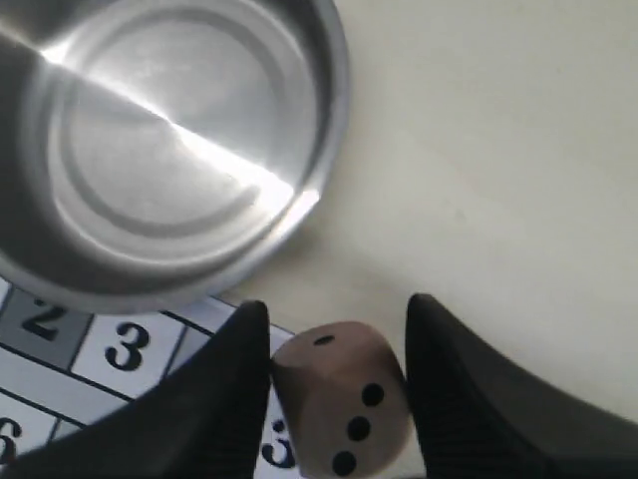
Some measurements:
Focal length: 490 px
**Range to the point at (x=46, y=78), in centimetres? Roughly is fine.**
24cm

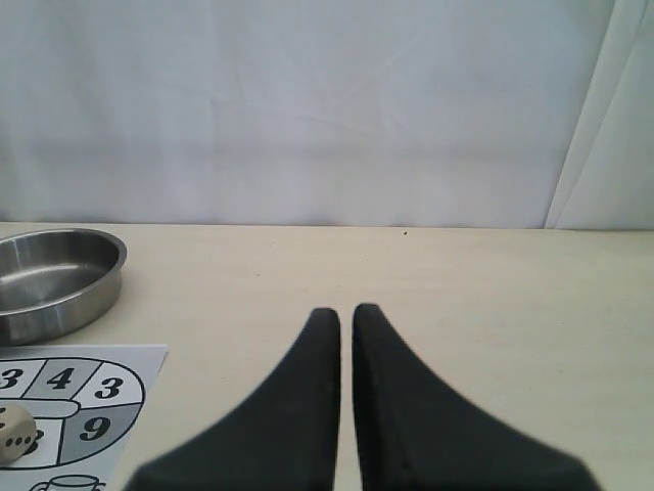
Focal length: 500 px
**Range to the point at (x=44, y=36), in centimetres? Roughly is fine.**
62cm

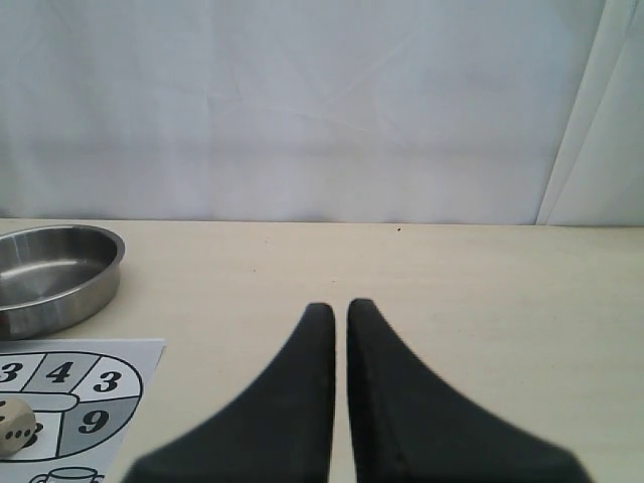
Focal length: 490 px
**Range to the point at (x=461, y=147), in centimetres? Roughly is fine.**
67cm

